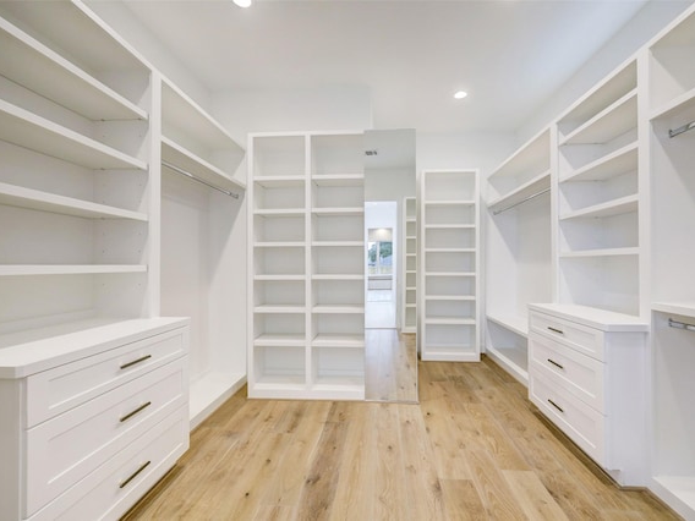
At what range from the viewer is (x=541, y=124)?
3.33 meters

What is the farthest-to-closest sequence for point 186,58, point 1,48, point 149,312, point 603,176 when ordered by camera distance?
point 186,58, point 603,176, point 149,312, point 1,48

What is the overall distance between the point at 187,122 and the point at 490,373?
363cm

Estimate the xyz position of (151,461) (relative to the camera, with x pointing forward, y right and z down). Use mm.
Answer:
(1532, -953, 980)

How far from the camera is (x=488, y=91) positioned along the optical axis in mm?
3018

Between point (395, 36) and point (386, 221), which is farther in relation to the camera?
point (386, 221)

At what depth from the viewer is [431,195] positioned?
156 inches

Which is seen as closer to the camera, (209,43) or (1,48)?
(1,48)

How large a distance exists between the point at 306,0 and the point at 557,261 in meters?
2.56

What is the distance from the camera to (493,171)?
362 centimetres

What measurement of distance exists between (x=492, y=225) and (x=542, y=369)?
2117 millimetres

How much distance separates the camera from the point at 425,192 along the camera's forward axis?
12.5 feet

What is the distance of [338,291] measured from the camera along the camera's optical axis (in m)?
2.96

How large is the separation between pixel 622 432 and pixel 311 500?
1616 mm

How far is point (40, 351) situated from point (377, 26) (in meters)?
2.63

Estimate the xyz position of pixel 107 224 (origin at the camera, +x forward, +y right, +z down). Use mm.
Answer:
(1787, -1354, -203)

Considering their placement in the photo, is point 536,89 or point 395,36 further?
point 536,89

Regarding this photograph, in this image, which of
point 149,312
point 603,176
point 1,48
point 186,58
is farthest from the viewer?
point 186,58

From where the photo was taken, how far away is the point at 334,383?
2.77 metres

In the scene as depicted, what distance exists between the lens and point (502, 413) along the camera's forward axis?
7.70 ft

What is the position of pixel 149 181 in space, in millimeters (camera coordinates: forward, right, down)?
(1770, -1107, -442)

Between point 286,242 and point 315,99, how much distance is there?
1498mm

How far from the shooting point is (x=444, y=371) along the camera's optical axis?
3.29 metres
